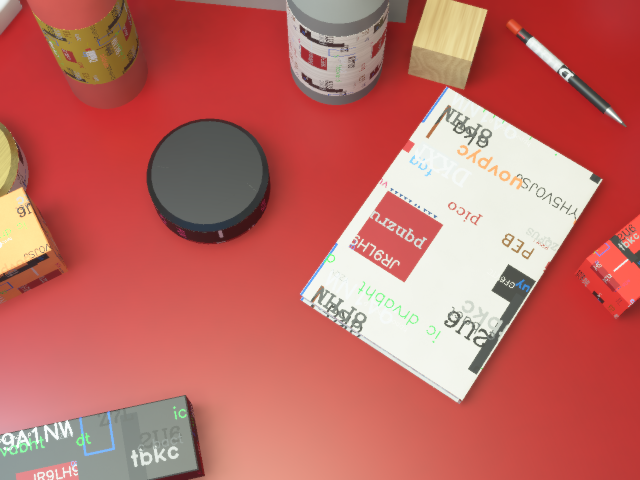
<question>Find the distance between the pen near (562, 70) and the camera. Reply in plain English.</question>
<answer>I'd estimate 77.9 cm.</answer>
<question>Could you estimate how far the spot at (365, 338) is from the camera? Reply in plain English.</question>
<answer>It's 72.0 cm away.</answer>
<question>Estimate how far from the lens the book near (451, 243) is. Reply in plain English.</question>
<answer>Depth: 72.8 cm.</answer>
